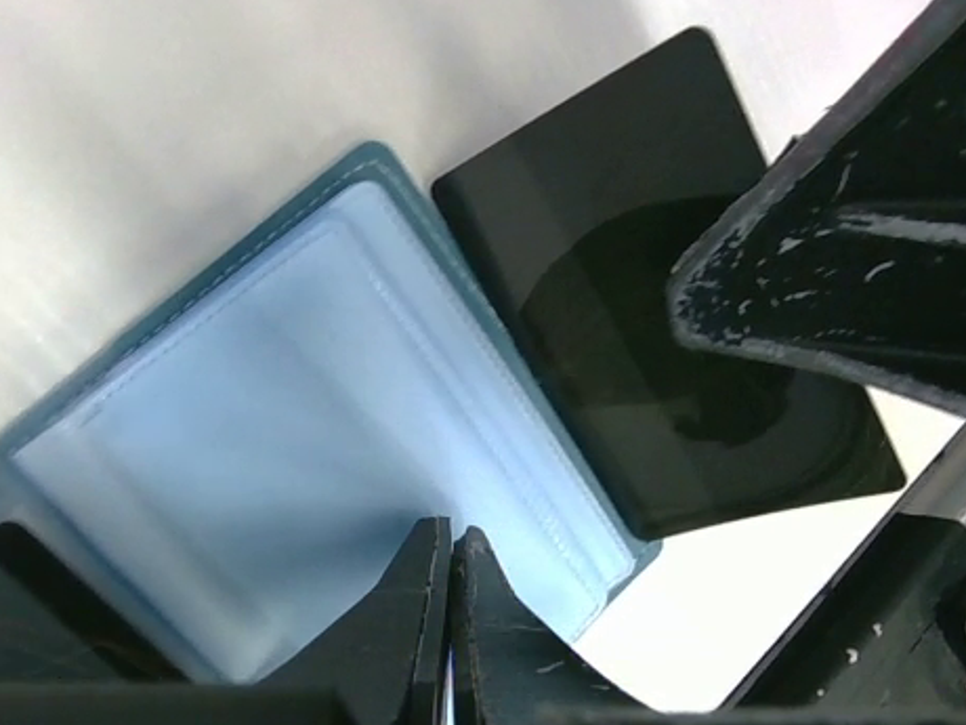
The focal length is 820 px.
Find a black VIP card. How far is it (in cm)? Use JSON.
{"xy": [572, 215], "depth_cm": 14.0}
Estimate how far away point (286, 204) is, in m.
0.139
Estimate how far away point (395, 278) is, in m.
0.140
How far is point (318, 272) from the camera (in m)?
0.135
